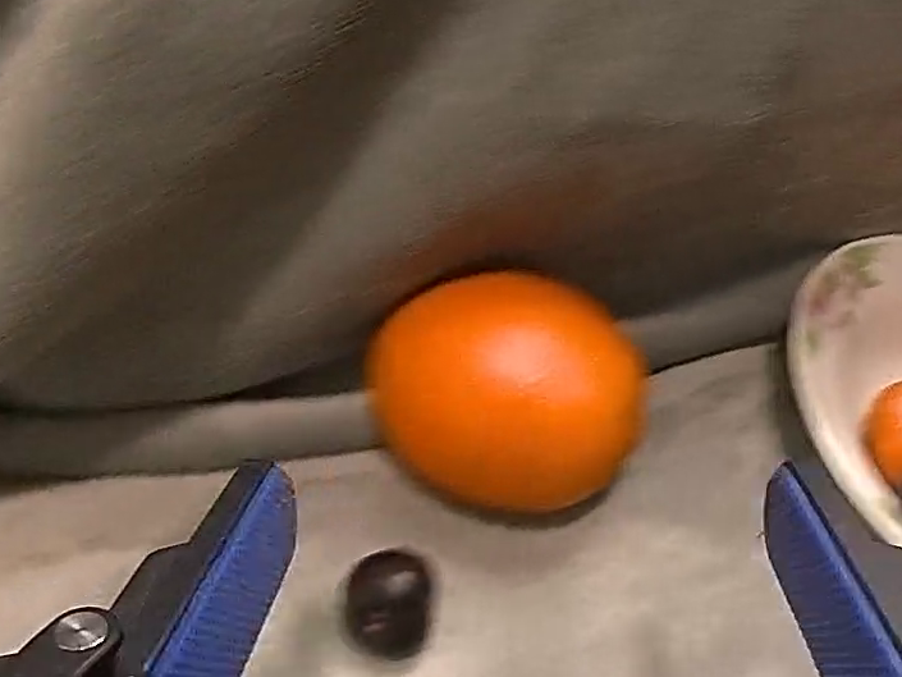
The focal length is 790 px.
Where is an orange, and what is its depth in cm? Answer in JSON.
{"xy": [507, 385], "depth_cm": 19.3}
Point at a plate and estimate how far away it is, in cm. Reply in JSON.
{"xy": [862, 305], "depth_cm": 28.7}
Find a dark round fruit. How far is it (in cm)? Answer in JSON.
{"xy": [387, 599], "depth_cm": 17.5}
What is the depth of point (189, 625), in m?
0.076
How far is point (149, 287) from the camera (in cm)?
17.0
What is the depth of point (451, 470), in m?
0.199
